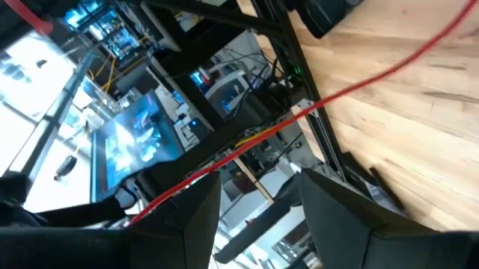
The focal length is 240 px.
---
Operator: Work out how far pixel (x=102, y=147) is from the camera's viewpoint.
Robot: 123.0 cm.
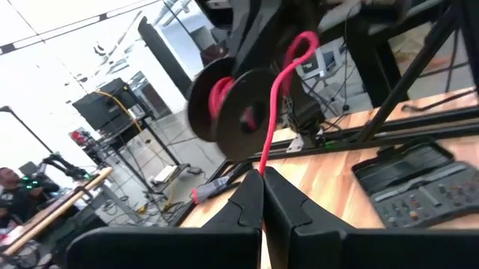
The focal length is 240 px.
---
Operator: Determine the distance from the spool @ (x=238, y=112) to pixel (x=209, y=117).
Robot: 2.9 cm.
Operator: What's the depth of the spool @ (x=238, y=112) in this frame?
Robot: 15.3 cm.
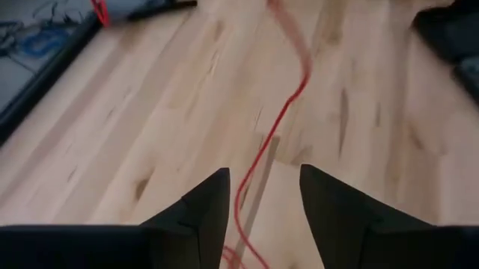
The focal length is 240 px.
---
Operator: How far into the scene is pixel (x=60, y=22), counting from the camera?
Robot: 177.0 cm.
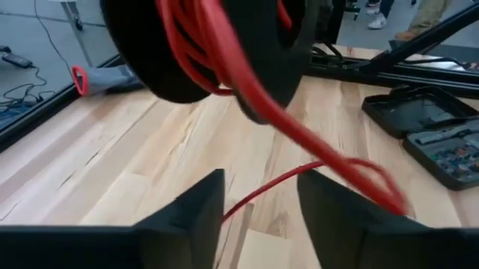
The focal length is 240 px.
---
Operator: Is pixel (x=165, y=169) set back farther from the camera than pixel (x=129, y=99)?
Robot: No.
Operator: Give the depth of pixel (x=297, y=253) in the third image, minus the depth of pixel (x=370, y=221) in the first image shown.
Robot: 17.7 cm.
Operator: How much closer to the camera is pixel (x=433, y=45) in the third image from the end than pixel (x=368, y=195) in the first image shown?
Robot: 27.3 cm.
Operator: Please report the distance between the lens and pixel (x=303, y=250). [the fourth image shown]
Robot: 24.3 cm.
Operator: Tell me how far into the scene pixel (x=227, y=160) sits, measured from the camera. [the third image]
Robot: 29.0 cm.
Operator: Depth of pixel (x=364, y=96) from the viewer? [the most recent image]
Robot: 44.5 cm.
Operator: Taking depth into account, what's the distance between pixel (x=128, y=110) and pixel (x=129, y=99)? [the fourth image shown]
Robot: 3.5 cm.
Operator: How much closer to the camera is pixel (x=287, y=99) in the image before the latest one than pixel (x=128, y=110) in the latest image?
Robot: 9.4 cm.
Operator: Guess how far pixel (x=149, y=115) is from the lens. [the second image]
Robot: 305.0 cm.
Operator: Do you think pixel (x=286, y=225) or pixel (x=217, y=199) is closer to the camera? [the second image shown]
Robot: Pixel (x=286, y=225).
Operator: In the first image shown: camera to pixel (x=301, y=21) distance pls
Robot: 41.0 cm.
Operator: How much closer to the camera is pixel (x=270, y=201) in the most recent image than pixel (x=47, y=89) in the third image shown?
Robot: 8.7 cm.
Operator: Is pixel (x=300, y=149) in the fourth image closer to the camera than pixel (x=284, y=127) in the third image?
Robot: No.
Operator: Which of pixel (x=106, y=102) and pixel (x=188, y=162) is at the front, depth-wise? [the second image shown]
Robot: Pixel (x=106, y=102).
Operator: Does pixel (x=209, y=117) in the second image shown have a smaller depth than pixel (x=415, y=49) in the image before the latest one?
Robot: Yes.
